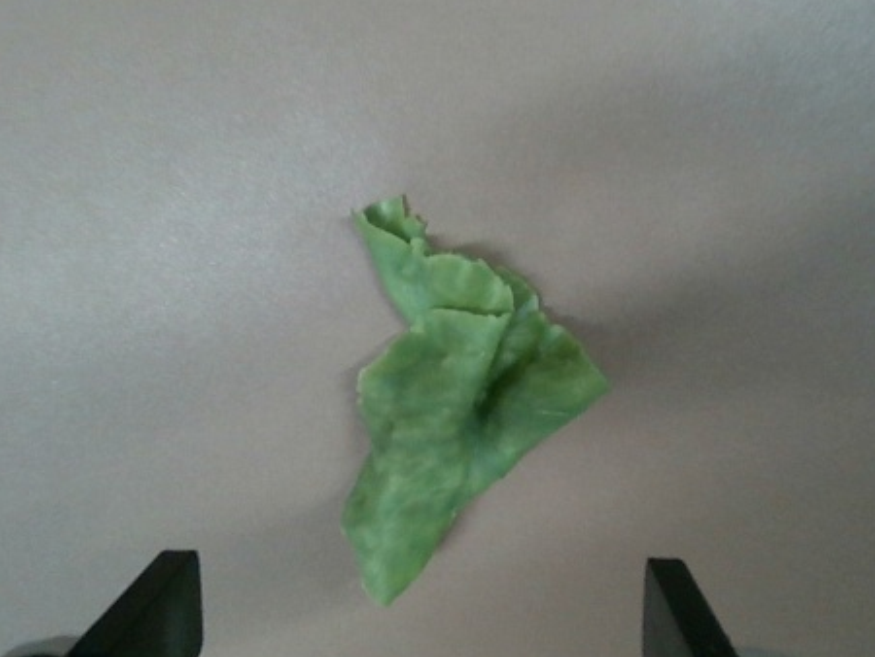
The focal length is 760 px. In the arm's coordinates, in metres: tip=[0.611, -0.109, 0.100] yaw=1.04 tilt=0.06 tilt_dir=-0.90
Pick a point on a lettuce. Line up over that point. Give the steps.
Lettuce: at (459, 397)
Where the gripper would land: (444, 465)
Offset right in the picture ≈ 0.006 m
Offset up in the picture ≈ 0.022 m
Picture right, in the arm's axes = (cos(yaw), sin(yaw)) = (cos(1.04), sin(1.04)) = (0.506, 0.862)
Picture up, in the arm's axes = (-sin(yaw), cos(yaw)) = (-0.862, 0.506)
Move = offset right × picture right + offset up × picture up = 0.006 × (0.506, 0.862) + 0.022 × (-0.862, 0.506) = (-0.016, 0.016) m
Target = tip + move = (0.611, -0.109) + (-0.016, 0.016) = (0.595, -0.093) m
Length of the move = √((-0.016)² + 0.016²) = 0.023 m
Lined up already (within 0.02 m)? 0.023 ≥ 0.02, so no
